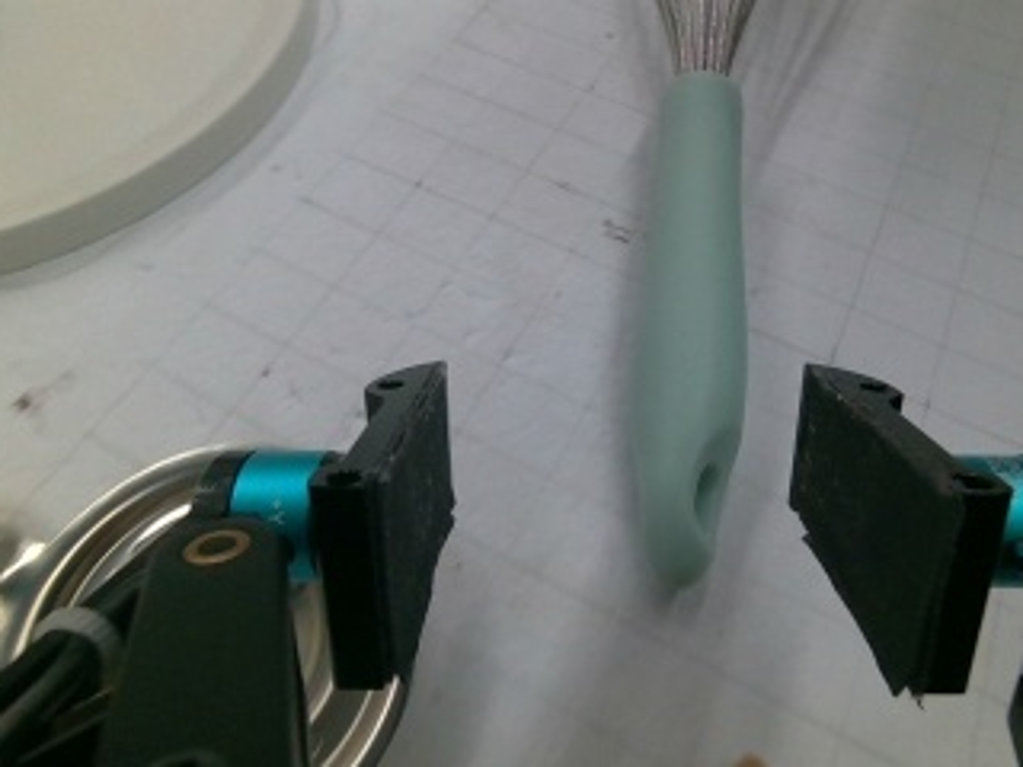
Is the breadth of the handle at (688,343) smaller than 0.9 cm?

nope

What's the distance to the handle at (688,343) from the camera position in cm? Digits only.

14.6

